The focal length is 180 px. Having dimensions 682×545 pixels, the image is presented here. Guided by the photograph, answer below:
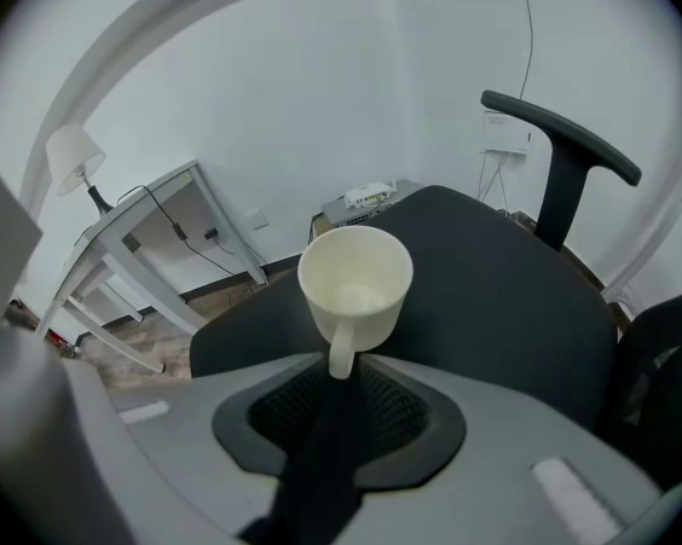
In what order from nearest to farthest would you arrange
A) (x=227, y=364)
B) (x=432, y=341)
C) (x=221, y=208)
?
(x=432, y=341) < (x=227, y=364) < (x=221, y=208)

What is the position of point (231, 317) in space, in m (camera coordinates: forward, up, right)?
(0.219, -0.060, -0.145)

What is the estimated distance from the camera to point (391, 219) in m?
0.271

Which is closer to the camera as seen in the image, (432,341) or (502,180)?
(432,341)

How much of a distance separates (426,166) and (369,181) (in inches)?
10.77

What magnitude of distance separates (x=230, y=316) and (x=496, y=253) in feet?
1.174

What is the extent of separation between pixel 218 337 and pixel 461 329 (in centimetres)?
27.8

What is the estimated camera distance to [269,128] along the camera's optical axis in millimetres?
564

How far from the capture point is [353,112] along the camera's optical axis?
0.570m

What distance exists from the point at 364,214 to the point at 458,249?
17.89 inches

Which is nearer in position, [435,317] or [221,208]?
[435,317]

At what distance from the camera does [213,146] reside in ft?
1.827

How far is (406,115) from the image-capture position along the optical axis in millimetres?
587

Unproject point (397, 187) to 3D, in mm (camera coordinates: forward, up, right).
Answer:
(655, 331, 220)

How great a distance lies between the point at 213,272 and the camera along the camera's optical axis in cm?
98.9

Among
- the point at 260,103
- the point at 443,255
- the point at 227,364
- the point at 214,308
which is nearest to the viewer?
the point at 227,364

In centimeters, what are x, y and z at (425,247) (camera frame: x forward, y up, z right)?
(22.3, 3.3, 10.9)

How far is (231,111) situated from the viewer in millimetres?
483

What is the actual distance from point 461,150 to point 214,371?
1068 millimetres

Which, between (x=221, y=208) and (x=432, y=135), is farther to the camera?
(x=221, y=208)

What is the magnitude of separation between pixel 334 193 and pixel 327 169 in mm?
118

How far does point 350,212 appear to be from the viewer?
2.100 feet

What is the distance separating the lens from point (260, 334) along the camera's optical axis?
19.4 cm
